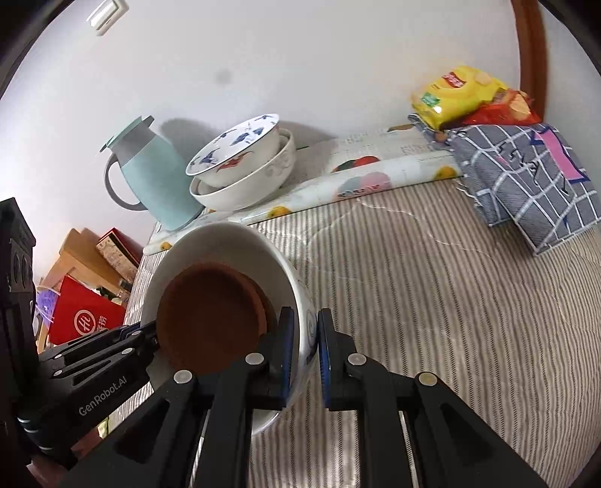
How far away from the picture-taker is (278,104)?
37.2 cm

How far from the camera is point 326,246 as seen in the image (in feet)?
0.944

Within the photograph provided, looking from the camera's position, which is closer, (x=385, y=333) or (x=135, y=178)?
(x=385, y=333)

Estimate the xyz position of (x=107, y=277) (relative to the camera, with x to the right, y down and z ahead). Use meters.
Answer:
(-0.783, 0.085, 0.662)

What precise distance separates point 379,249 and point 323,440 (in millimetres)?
216

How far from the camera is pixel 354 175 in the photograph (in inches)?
11.83

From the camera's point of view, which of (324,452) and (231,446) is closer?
(231,446)

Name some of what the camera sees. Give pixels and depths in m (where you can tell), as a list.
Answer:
- red bag (83, 319)
- brown dish (210, 319): 0.128 m
- bowl (225, 244): 0.140 m

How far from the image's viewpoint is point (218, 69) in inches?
11.79

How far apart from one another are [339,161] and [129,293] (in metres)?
0.748

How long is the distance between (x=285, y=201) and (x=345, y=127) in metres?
0.229

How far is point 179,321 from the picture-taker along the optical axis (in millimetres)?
122

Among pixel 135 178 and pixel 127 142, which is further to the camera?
pixel 135 178

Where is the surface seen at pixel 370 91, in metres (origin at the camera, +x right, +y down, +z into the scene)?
(0.124, -0.313, 0.348)

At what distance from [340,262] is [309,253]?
4.3 cm

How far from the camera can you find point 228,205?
1.076 feet

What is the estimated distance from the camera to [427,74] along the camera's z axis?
298 mm

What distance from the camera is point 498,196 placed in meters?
0.190
